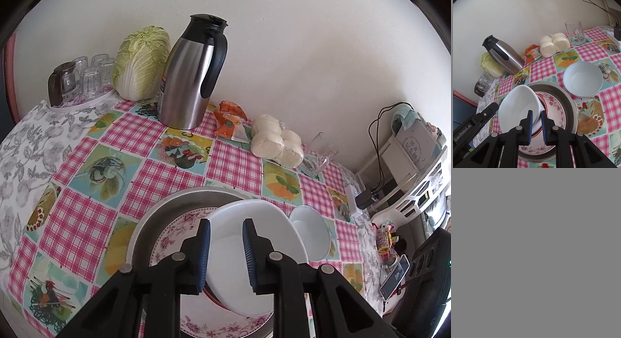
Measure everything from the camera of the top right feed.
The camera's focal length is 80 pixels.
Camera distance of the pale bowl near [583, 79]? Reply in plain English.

Close to 21.2 cm.

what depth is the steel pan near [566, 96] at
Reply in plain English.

The depth is 18.9 cm.

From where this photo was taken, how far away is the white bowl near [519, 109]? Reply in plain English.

Somewhere near 19.0 cm.

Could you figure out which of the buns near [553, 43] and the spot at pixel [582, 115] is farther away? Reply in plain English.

That would be the buns near [553, 43].

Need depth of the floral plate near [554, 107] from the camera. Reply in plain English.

It's 20.6 cm away.

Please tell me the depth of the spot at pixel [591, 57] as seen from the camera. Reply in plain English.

It's roughly 25.5 cm from the lens.

